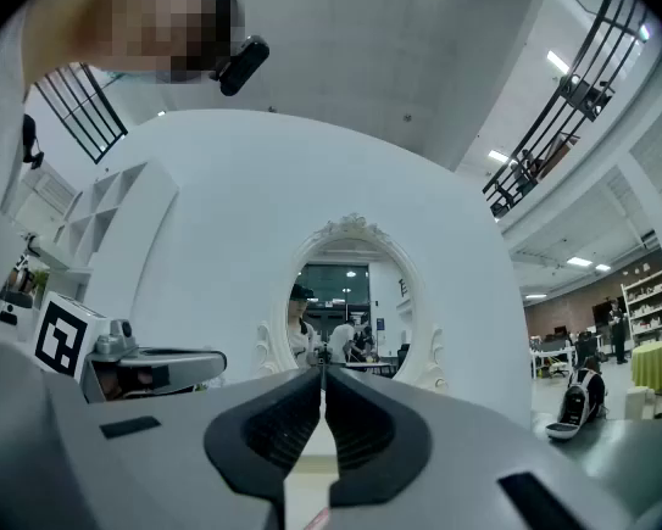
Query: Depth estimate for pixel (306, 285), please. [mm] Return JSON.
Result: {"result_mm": 675}
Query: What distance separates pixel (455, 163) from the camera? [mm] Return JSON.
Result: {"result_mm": 3807}
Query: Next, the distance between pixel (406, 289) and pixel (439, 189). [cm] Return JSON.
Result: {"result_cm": 66.1}
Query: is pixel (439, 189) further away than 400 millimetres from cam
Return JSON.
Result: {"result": true}
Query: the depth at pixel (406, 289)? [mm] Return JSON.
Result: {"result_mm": 660}
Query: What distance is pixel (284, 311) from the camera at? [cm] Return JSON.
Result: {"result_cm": 59.1}
